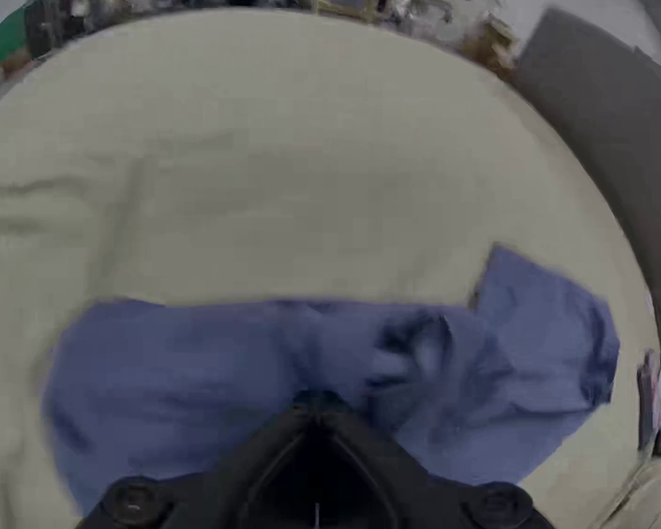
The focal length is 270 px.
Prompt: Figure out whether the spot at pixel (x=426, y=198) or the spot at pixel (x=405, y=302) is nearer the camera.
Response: The spot at pixel (x=405, y=302).

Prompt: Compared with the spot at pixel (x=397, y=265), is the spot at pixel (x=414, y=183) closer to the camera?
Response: No.

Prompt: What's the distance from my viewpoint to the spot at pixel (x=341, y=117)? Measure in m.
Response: About 0.257 meters.

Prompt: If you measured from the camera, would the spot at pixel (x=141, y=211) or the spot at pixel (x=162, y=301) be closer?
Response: The spot at pixel (x=162, y=301).

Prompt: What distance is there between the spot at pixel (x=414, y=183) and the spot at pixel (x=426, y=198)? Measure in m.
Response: About 0.019 meters.

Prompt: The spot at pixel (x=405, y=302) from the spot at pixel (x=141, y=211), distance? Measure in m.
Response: About 0.190 meters.

